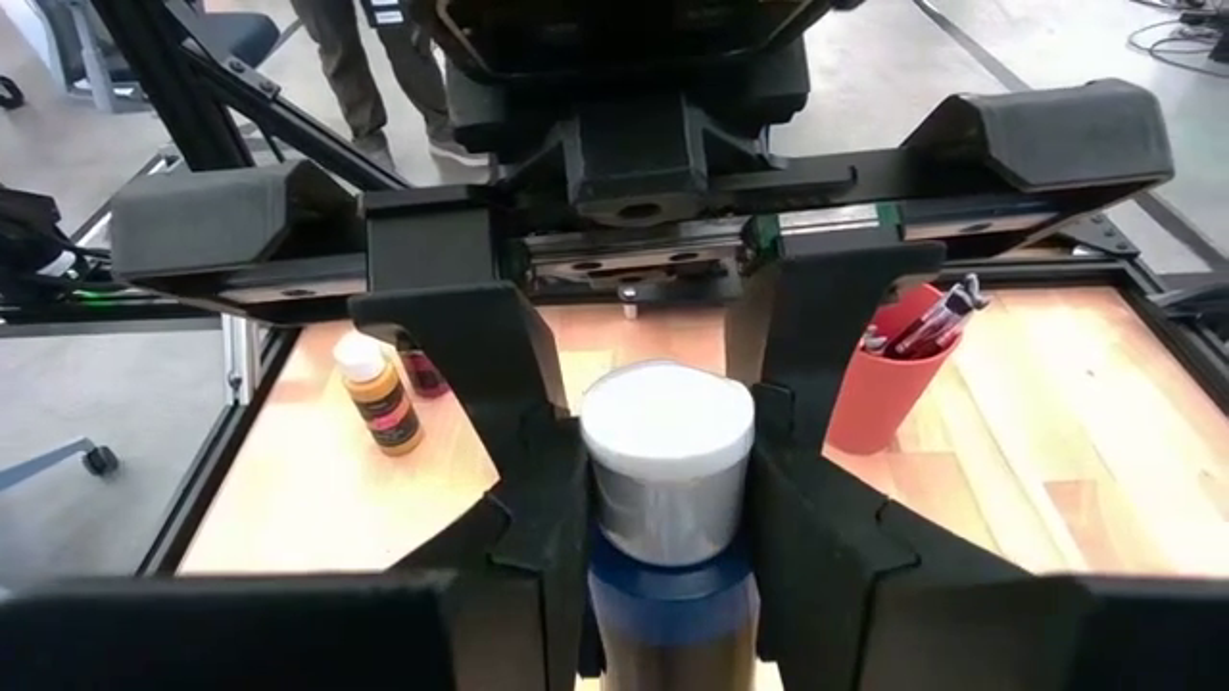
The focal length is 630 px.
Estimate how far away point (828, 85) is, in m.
2.661
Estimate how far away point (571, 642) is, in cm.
7.9
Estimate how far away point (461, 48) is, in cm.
8.9
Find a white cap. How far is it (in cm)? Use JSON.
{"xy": [356, 352], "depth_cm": 39.3}
